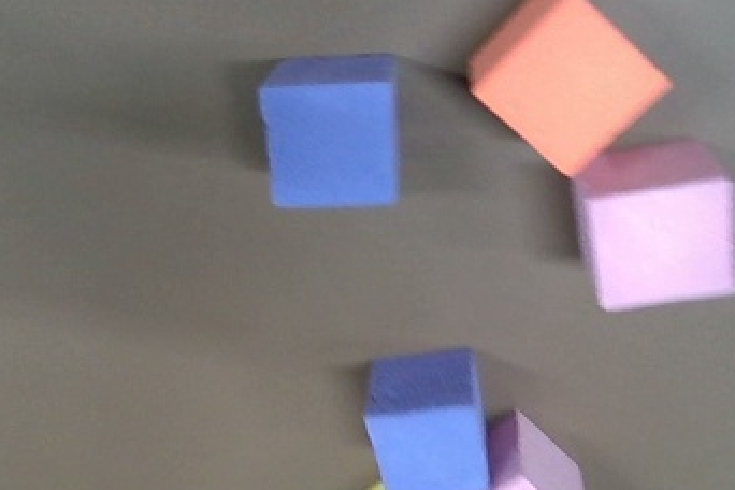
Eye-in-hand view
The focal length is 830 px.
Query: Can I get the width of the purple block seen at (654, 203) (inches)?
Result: 2.6 in
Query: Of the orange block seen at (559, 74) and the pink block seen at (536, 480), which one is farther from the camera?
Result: The pink block
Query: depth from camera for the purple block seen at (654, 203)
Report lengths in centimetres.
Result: 37.6 cm
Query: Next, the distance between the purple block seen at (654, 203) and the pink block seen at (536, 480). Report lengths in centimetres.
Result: 17.5 cm
